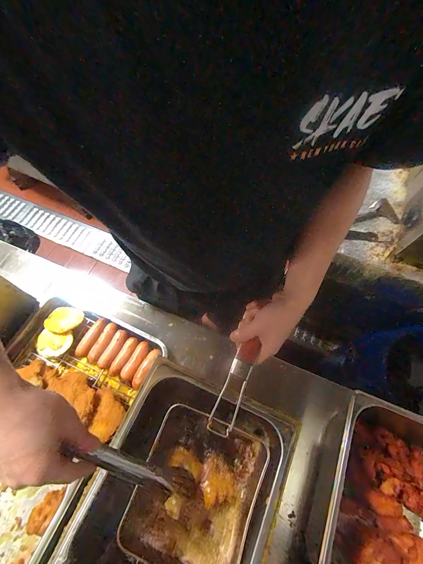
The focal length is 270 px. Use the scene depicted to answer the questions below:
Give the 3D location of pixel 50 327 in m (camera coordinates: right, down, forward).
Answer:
(-0.376, 0.106, 0.626)

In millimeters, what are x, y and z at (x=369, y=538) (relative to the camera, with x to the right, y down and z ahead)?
(287, 467, 486)

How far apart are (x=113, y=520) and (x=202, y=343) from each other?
35.6 centimetres

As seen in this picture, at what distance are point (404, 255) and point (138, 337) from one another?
0.818m

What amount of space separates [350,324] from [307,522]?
53.3 cm

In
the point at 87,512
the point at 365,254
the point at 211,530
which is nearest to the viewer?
the point at 87,512

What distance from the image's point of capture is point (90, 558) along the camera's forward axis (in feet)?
1.263

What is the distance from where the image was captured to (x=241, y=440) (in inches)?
19.36

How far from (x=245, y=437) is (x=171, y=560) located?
20.9cm

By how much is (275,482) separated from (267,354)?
7.69 inches

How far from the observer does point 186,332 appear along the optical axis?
2.227ft

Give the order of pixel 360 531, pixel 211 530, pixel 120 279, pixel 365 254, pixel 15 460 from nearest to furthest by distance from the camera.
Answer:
pixel 15 460 < pixel 211 530 < pixel 360 531 < pixel 365 254 < pixel 120 279

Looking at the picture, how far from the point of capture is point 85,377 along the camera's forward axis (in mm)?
580

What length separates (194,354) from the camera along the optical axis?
0.655 metres

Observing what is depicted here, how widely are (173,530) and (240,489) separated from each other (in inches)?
4.92

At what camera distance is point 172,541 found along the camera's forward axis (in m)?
0.430

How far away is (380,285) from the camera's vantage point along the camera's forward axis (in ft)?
2.756

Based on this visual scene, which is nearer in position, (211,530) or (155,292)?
(211,530)

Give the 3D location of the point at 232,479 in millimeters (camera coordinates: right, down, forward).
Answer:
(37, 340, 461)

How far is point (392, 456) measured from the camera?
55.2 centimetres

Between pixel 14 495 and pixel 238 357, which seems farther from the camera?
pixel 14 495

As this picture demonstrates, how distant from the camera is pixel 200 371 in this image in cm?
63.5

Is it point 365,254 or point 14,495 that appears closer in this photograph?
point 14,495
